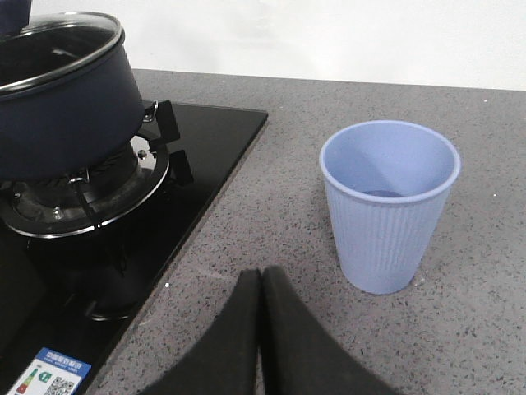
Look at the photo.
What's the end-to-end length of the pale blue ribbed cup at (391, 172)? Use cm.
11.6 centimeters or so.
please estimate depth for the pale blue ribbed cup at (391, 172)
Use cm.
29.5 centimeters or so.
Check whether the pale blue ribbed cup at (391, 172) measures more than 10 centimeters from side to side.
no
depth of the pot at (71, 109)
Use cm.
Looks like 31.6 centimeters.
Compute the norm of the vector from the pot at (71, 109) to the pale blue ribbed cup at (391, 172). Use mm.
They're about 249 millimeters apart.
